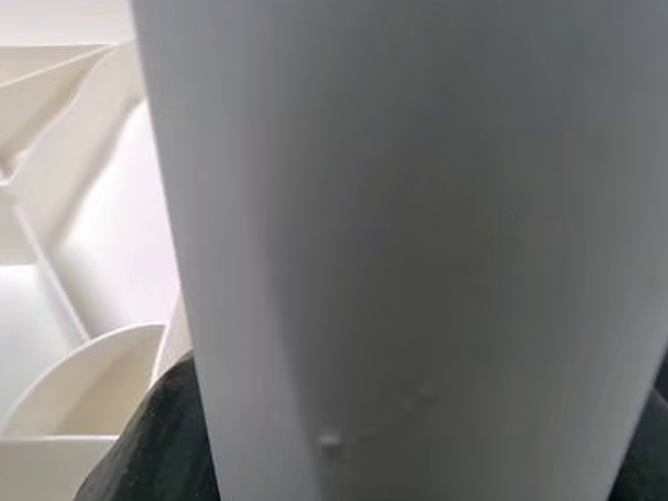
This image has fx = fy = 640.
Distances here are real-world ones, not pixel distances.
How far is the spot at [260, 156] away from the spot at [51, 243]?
0.200 m.
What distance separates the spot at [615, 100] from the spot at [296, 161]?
0.022 m.
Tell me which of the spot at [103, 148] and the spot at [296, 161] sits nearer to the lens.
The spot at [296, 161].
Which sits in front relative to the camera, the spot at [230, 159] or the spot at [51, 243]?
The spot at [230, 159].
